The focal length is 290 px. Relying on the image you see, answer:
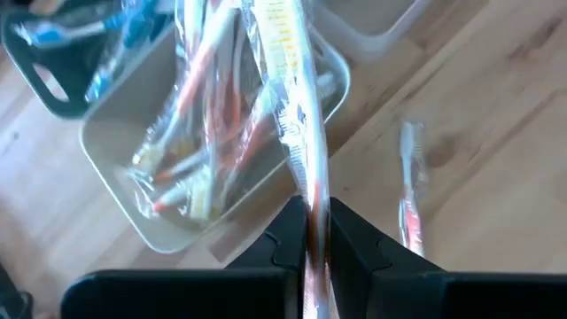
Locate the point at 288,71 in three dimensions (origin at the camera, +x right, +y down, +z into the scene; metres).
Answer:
(0.001, -0.028, 0.089)

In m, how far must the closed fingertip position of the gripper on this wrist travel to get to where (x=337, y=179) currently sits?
0.160

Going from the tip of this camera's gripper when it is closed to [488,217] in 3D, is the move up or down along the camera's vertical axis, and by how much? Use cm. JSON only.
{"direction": "down", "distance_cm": 2.7}

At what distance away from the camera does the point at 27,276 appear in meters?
0.336

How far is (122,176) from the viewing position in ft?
0.804

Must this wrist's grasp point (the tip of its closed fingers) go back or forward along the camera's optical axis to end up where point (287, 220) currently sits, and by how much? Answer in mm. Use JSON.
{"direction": "back", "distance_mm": 28}

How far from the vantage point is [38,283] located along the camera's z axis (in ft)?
1.089

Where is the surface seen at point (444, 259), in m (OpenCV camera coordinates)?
(0.135, 0.083, 0.242)

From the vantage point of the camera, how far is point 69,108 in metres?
0.261

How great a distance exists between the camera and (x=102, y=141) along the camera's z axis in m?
0.246

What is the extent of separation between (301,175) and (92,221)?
32.7 centimetres

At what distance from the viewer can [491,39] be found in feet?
0.801

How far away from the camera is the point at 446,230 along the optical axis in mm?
243

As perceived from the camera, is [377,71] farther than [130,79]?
Yes

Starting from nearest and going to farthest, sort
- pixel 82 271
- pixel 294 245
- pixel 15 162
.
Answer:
pixel 294 245 < pixel 82 271 < pixel 15 162

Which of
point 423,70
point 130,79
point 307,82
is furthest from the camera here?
point 423,70

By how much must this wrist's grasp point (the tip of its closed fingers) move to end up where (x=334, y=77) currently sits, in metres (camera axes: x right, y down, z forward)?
(0.025, -0.080, 0.098)

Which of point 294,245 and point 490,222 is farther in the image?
point 490,222

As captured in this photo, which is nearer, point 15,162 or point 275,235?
point 275,235

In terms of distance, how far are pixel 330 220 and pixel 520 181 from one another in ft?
0.768

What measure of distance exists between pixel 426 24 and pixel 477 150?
0.394 feet

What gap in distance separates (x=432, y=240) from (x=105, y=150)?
0.959 ft

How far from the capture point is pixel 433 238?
0.244 meters

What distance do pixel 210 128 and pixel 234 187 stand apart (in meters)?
0.053

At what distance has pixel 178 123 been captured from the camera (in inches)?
8.94

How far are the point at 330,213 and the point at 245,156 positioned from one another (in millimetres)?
150

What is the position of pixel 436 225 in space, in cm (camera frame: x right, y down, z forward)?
(13.0, 5.5, 24.5)
